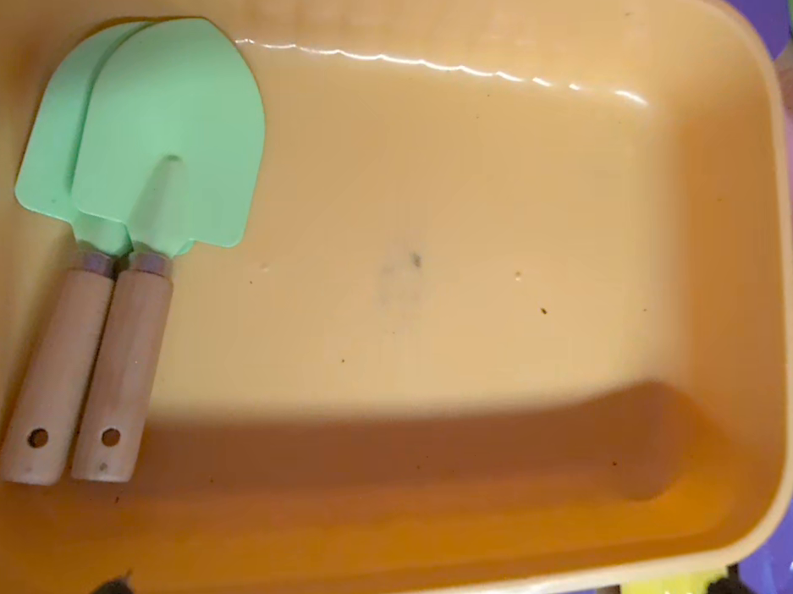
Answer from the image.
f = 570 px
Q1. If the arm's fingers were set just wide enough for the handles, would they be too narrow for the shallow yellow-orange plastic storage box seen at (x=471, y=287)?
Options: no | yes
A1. yes

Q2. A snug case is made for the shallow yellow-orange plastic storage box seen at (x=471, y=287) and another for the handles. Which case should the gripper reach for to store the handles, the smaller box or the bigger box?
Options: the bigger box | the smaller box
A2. the smaller box

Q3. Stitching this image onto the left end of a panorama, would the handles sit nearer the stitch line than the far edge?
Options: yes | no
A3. no

